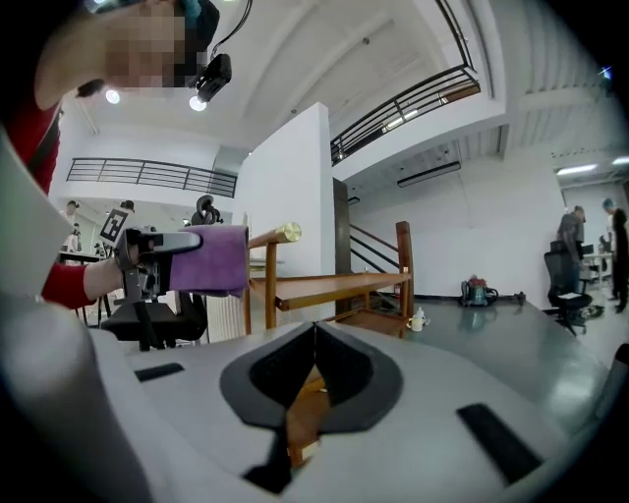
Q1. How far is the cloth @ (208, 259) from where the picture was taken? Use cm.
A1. Approx. 19.5 cm.

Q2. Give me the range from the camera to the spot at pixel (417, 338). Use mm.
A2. Approx. 1051 mm.

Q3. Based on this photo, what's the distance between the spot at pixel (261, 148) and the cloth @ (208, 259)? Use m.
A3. Approx. 2.357 m.

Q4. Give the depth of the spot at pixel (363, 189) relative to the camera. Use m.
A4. Approx. 3.057 m.

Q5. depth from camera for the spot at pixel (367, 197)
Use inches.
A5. Approx. 131.4 in.

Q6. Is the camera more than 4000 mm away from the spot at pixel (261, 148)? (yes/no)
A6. No.

